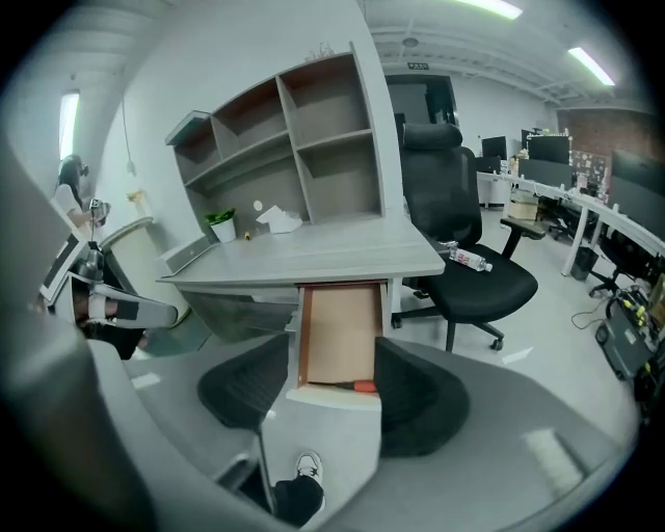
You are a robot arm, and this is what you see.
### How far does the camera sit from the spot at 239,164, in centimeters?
About 58.5 cm.

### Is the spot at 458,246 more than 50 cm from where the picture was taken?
Yes.

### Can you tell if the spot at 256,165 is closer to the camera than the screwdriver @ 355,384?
No.

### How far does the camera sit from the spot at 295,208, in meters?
About 0.670 m.

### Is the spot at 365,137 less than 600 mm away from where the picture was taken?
Yes.

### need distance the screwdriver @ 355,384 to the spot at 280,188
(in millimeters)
About 738 mm.

